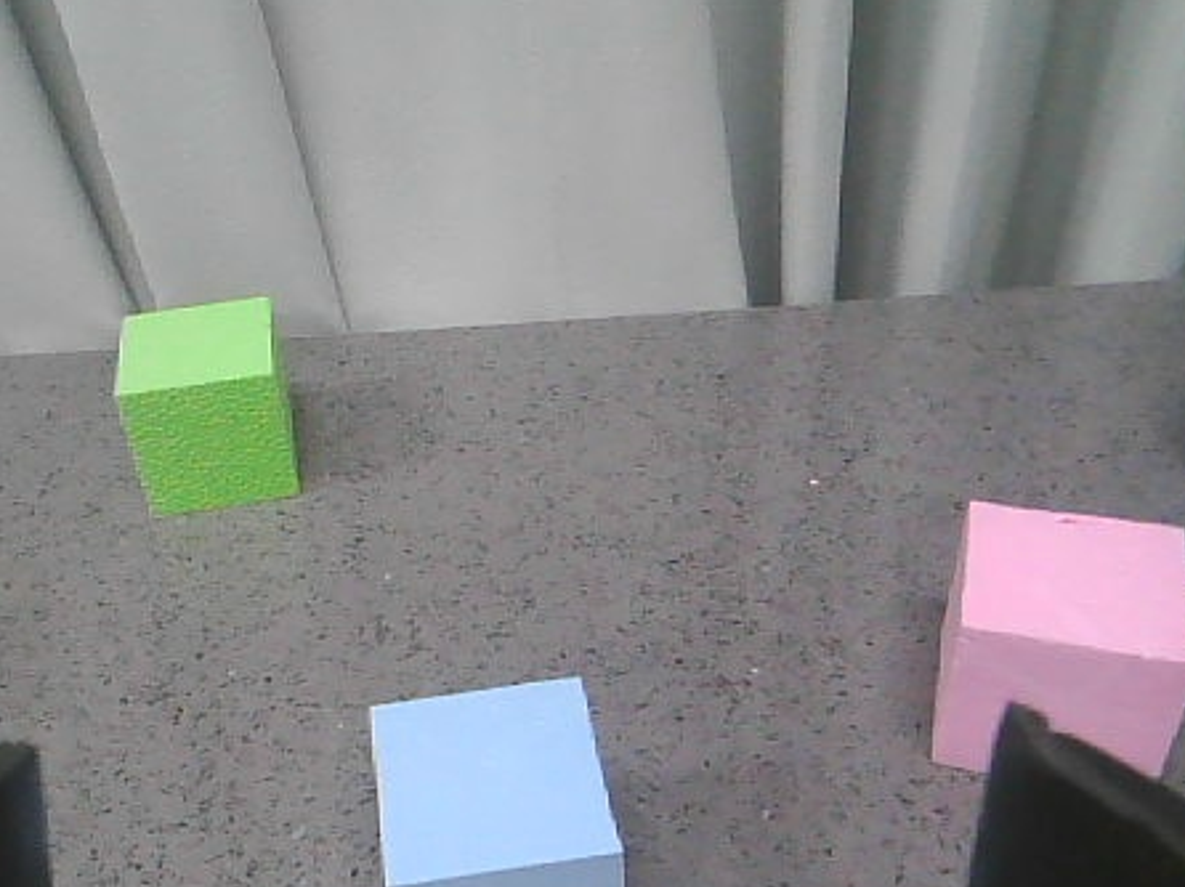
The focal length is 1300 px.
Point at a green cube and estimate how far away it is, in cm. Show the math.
Location: (203, 399)
Edge pixels: (187, 308), (220, 505)
Size in pixels = sqrt((220 - 187)**2 + (505 - 308)**2) = 200 px
True size ~ 8.2 cm
Depth = focal length * true size / size in pixels = 1300 * 8.2 / 200 = 53.3 cm
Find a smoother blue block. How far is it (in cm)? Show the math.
Location: (506, 877)
Edge pixels: (384, 864), (615, 829)
Size in pixels = sqrt((615 - 384)**2 + (864 - 829)**2) = 234 px
True size ~ 5.7 cm
Depth = focal length * true size / size in pixels = 1300 * 5.7 / 234 = 31.7 cm
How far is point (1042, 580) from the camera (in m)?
0.38
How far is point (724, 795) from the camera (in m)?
0.40
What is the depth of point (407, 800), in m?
0.33
